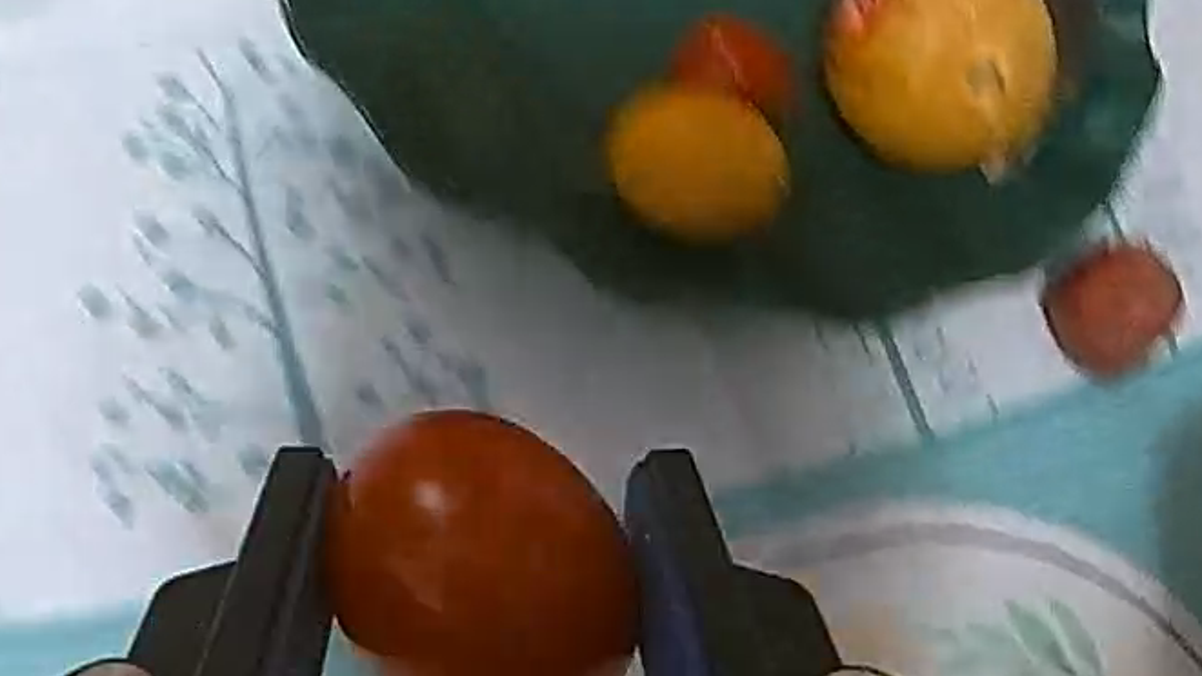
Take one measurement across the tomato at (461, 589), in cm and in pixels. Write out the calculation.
Actual size ≈ 2.7 cm
Endpoints: (373, 659), (592, 487)
Size in pixels = sqrt((592 - 373)^2 + (659 - 487)^2) = 278 px
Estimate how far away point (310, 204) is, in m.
0.245
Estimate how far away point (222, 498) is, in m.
0.212
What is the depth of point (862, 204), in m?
0.245
